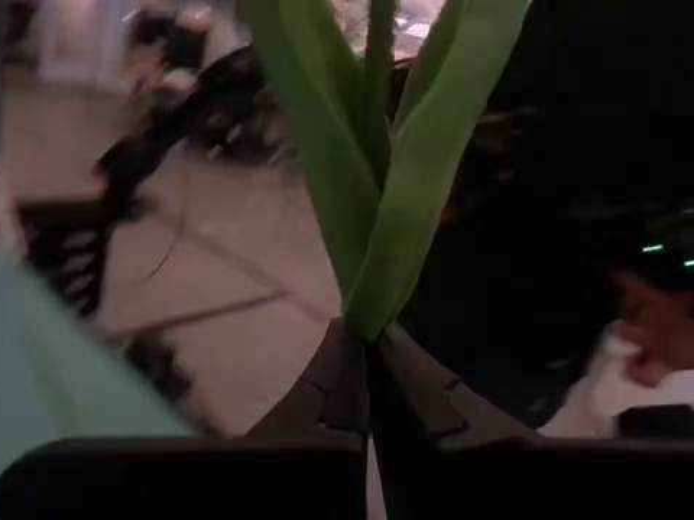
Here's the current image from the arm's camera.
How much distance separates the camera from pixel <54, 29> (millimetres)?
4614 millimetres
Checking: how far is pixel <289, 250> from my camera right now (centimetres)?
364.0 centimetres
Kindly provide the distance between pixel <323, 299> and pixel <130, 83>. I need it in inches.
136.4 inches
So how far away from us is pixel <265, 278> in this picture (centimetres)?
303.0 centimetres
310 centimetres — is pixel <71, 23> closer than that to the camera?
no
